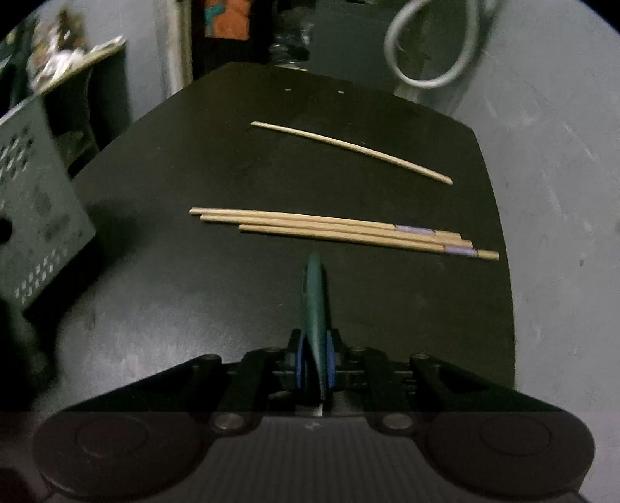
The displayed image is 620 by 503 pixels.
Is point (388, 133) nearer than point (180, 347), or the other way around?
point (180, 347)

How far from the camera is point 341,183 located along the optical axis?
0.882 feet

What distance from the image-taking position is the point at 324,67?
36.34 inches

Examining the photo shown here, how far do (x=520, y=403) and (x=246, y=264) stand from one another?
18.8 centimetres

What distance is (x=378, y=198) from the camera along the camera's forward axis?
26.5 cm

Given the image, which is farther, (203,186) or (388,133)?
(388,133)

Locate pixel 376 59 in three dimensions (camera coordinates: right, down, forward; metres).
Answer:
(0.232, -0.783, 0.832)

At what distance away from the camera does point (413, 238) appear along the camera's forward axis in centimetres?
23.6

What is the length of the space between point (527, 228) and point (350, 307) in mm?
200

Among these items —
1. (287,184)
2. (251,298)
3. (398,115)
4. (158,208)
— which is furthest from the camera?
(398,115)

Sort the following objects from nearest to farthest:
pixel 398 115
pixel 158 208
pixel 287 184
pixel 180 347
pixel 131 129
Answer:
pixel 180 347, pixel 158 208, pixel 287 184, pixel 131 129, pixel 398 115

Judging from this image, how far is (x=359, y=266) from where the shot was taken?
8.63 inches

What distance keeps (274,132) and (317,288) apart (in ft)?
0.709

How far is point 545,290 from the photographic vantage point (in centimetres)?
17.9

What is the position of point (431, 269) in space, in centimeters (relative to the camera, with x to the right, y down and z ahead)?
(9.9, -0.1, 22.7)

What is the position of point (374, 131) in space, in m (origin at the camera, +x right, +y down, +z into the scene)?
(0.080, -0.182, 0.337)

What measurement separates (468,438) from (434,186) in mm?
298

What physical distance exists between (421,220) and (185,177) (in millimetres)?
231

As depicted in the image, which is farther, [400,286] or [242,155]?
[242,155]

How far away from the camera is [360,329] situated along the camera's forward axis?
191 mm

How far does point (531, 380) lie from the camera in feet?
0.527

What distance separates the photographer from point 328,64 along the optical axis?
90.9 centimetres

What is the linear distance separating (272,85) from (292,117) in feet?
0.393
